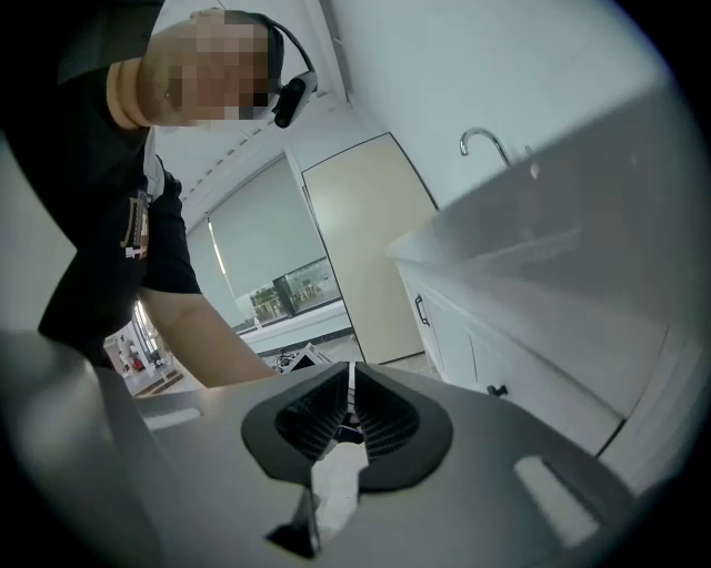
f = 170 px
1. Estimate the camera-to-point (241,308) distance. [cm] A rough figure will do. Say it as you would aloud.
two hundred forty-two centimetres
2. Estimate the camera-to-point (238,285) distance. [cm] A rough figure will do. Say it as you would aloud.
two hundred thirty-four centimetres
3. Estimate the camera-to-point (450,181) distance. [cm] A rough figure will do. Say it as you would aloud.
seventy-nine centimetres
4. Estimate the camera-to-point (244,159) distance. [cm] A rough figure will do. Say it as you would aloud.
one hundred seventy-three centimetres
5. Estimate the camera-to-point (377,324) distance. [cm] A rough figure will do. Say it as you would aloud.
one hundred nineteen centimetres
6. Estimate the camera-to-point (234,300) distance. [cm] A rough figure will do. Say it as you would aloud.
two hundred thirty-nine centimetres
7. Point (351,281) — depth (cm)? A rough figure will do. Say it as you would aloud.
one hundred twenty-five centimetres
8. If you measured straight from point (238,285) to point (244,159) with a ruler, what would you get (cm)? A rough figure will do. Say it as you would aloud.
one hundred eighty-six centimetres
